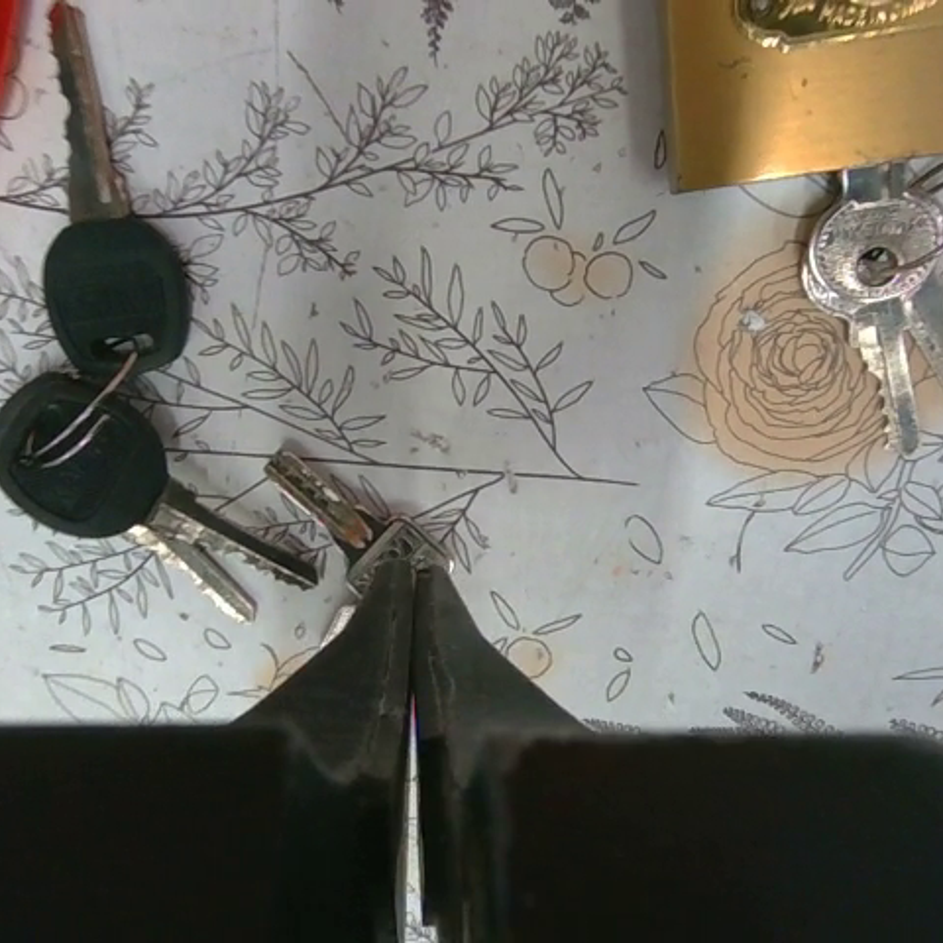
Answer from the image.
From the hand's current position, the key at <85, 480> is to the left.
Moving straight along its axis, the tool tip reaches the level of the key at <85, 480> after 16 mm.
